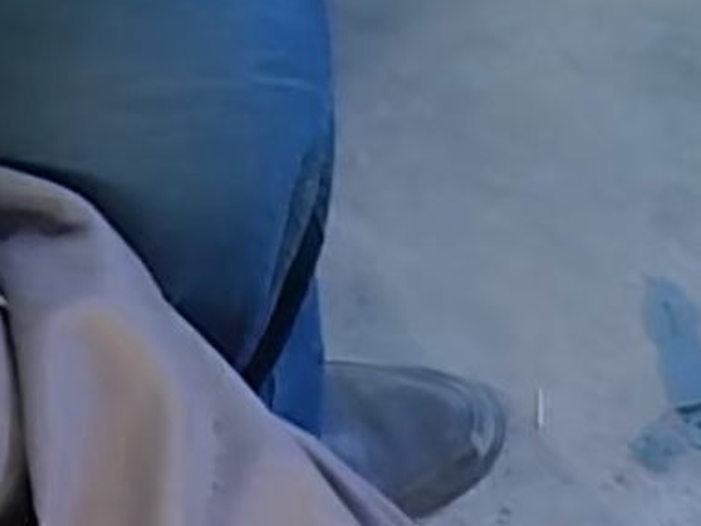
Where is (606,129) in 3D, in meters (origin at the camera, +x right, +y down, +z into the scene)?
(0.178, -0.093, 0.854)

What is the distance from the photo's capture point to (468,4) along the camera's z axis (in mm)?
929

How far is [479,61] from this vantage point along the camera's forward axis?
90.7 centimetres

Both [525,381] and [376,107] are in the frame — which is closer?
[525,381]

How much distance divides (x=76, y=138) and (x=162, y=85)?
2.3cm

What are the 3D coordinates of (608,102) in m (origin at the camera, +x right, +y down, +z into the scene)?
(0.182, -0.114, 0.867)

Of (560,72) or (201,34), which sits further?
(560,72)

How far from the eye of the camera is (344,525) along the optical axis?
32.2cm

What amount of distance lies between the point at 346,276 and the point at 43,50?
531mm

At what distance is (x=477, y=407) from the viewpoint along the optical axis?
0.731 m

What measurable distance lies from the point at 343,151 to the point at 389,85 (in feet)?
0.220

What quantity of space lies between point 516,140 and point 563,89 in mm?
56

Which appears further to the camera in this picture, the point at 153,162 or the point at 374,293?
the point at 374,293

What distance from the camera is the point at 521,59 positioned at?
90.6 centimetres

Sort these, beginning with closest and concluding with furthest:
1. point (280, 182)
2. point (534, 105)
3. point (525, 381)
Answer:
point (280, 182) < point (525, 381) < point (534, 105)

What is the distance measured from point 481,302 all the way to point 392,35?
9.31 inches

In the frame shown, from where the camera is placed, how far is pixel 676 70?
87.9 cm

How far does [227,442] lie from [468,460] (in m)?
0.422

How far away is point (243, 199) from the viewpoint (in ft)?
1.044

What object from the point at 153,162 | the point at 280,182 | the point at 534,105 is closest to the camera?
the point at 153,162

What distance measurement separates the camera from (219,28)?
29.9 centimetres

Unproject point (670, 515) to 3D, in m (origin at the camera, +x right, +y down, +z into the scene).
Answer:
(0.192, 0.151, 0.718)

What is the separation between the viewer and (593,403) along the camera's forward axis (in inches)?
29.72
